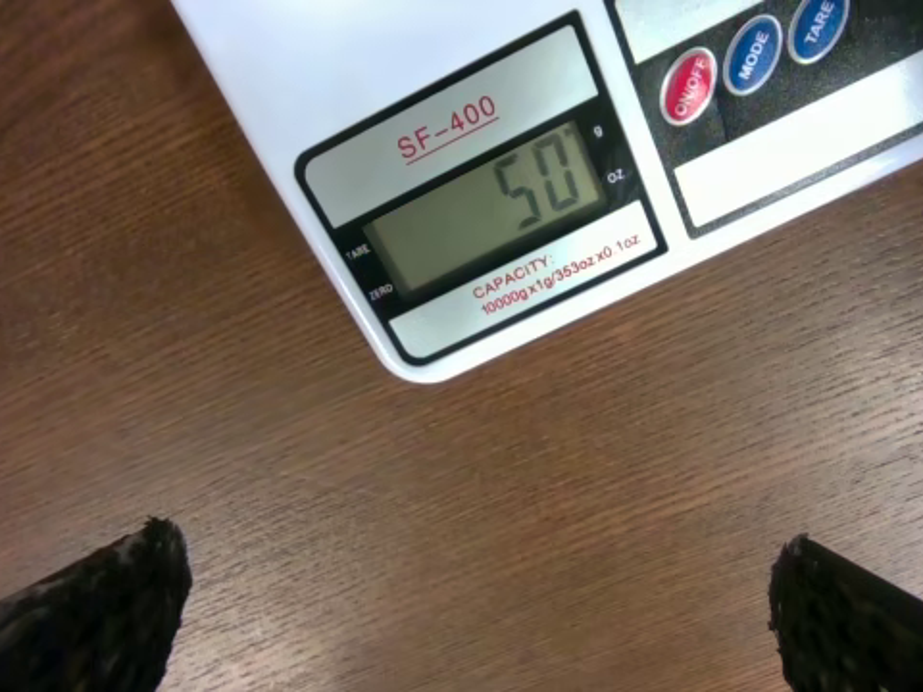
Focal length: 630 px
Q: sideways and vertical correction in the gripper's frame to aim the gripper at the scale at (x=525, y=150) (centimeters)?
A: 0.8 centimeters to the right, then 5.1 centimeters up
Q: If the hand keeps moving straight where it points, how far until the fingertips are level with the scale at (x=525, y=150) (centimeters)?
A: About 7.1 centimeters
